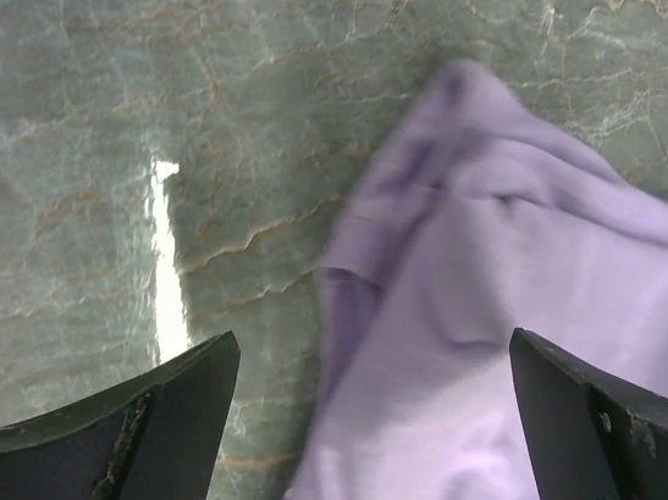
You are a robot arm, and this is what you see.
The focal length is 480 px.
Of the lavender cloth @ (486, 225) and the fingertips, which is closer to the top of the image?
the lavender cloth @ (486, 225)
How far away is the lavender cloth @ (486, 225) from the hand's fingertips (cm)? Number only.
6.2
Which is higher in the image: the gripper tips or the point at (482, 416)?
the gripper tips
